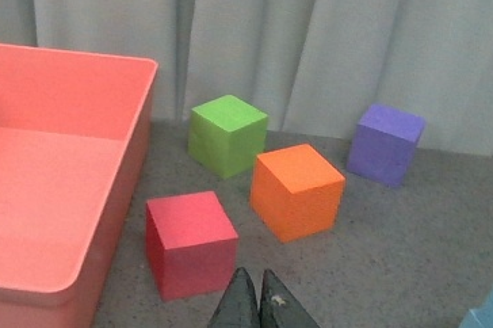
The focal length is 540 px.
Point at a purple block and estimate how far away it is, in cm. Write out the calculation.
Location: (389, 133)
Edge pixels: (372, 180), (396, 109)
Apparent size = √((396 − 372)² + (180 − 109)²) = 75 px
Actual size ≈ 8.1 cm
Depth = focal length × actual size ÷ apparent size = 540 × 8.1 ÷ 75 = 58.3 cm
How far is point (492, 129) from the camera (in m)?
0.64
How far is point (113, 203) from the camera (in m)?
0.41
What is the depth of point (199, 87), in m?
0.64
